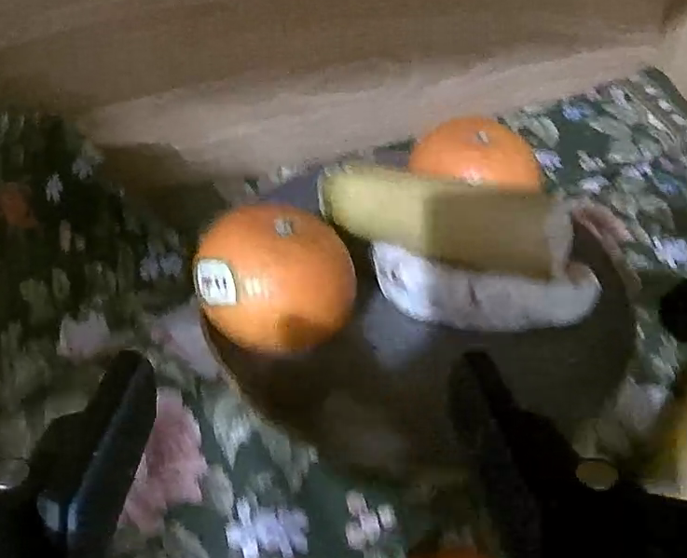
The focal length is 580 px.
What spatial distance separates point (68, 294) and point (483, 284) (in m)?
0.18

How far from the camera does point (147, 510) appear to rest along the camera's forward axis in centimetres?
18.5

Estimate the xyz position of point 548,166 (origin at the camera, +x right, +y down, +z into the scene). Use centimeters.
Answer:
(12.8, -6.7, 33.6)

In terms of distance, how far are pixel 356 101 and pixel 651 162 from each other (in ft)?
0.69

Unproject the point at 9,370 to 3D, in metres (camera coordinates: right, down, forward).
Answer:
(-0.141, 0.043, 0.214)

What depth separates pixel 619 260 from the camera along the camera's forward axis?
0.946 feet

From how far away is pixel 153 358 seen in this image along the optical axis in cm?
22.7

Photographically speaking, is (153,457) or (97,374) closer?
(153,457)

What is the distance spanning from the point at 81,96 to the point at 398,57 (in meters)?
0.18

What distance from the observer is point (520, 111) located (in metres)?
0.38

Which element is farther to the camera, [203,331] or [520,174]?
[520,174]

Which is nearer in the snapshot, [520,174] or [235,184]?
[520,174]

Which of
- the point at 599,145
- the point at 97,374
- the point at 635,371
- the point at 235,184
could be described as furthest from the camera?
the point at 599,145

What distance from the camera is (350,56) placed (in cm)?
29.8

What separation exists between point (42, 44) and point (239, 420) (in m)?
0.18

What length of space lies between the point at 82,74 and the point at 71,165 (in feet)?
0.15

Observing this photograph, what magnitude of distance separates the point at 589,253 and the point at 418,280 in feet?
0.32

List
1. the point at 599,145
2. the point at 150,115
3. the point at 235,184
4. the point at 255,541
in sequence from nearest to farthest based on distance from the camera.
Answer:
the point at 255,541 < the point at 150,115 < the point at 235,184 < the point at 599,145

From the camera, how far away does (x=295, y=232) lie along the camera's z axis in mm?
214

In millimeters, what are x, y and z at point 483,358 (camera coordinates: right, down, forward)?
(28, 16, 113)

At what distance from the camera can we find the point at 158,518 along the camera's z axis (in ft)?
0.60

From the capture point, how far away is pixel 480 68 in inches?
13.61

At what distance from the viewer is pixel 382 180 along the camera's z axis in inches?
9.50
